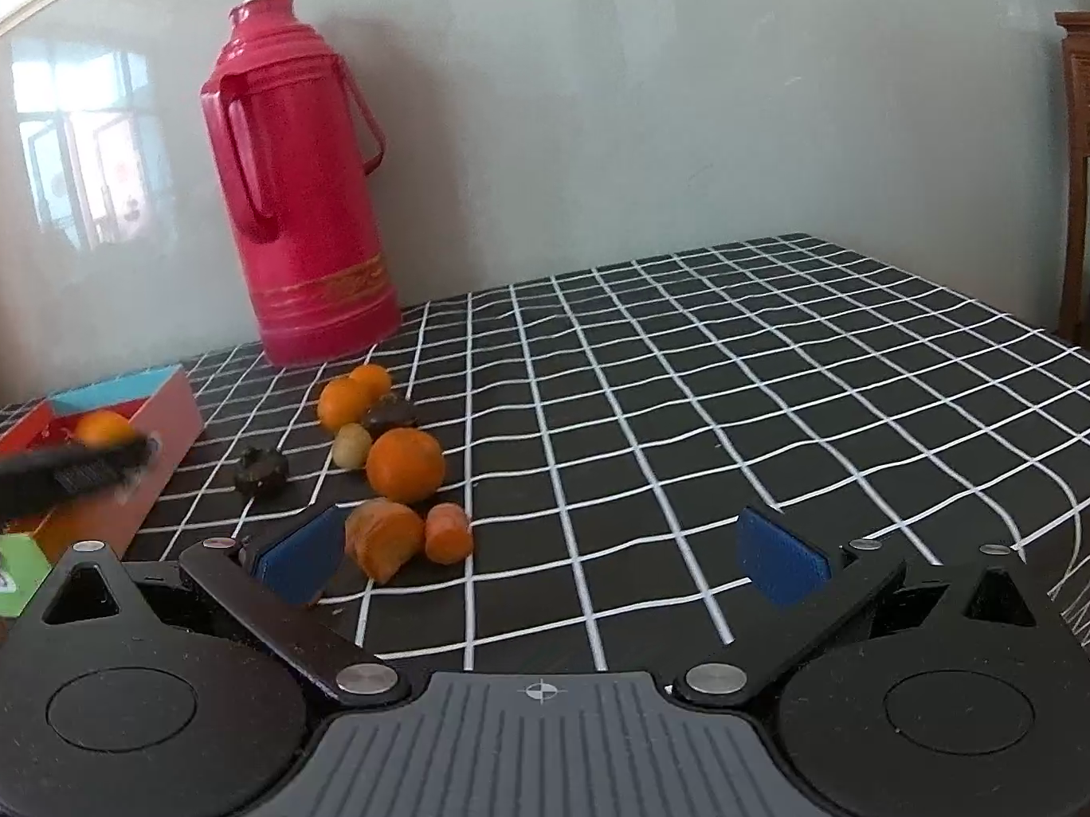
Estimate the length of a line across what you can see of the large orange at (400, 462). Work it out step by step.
True size ≈ 4.0 cm
Edge pixels: (370, 450), (443, 480)
Size in the image = √((443 - 370)² + (480 - 450)²) = 79 px
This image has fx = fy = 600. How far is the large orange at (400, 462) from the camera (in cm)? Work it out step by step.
Depth = focal length · true size / size in the image = 600 · 4.0 / 79 = 30.4 cm
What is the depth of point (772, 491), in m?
0.259
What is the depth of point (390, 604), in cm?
23.2
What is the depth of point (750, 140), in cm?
65.2
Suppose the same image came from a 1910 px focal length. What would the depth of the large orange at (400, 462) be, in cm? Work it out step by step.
Depth = focal length · true size / size in the image = 1910 · 4.0 / 79 = 96.7 cm
